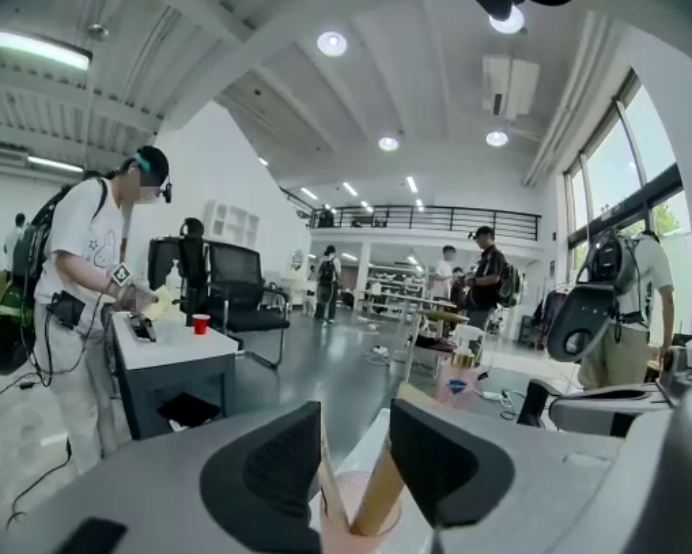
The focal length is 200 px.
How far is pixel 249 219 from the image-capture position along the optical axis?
365.0cm

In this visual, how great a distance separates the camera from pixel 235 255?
1639 mm

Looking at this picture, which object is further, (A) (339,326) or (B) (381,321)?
(B) (381,321)

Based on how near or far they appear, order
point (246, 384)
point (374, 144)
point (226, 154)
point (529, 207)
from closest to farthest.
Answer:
point (246, 384)
point (226, 154)
point (529, 207)
point (374, 144)

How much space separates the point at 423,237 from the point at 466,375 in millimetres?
5659

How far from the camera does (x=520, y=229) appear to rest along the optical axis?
4.471 m

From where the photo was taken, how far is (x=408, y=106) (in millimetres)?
4493

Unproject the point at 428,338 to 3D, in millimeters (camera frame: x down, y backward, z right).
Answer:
(471, -1475, 643)

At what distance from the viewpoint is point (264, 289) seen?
174.2cm

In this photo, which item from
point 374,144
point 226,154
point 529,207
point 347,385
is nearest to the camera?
point 347,385

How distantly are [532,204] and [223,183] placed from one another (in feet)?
23.776

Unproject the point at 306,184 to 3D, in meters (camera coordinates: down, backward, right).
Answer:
(-3.531, -7.549, -1.509)

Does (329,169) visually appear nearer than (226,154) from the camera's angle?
No

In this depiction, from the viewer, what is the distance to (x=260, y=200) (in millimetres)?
3865

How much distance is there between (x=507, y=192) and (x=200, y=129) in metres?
7.148

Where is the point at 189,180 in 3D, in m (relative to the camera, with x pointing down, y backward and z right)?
(-1.492, -2.599, -2.349)

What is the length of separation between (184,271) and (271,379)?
3.852 feet

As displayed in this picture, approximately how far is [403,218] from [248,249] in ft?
18.658

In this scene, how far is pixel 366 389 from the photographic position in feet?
4.773

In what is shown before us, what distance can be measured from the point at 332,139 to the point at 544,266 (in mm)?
7219

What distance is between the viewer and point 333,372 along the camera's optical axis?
1728mm

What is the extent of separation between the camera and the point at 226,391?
69.6 cm

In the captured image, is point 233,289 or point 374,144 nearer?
point 233,289
